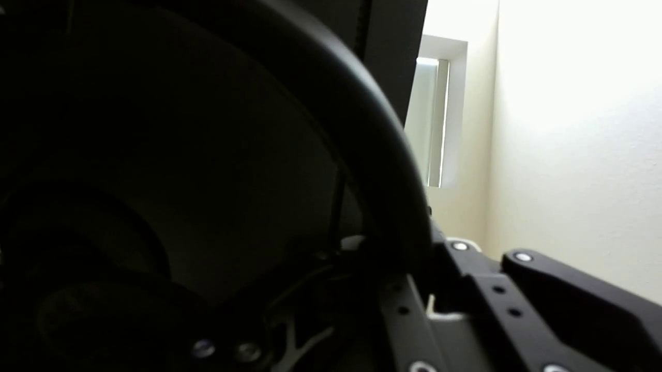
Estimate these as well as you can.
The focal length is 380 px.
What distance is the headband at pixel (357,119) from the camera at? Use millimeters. 103 mm
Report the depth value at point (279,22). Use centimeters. 9.4 cm
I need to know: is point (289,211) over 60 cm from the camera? no
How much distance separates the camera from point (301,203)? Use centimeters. 27.0 cm
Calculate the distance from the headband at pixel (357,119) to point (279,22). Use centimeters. 3.1 cm
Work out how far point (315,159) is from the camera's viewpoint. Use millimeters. 259 mm
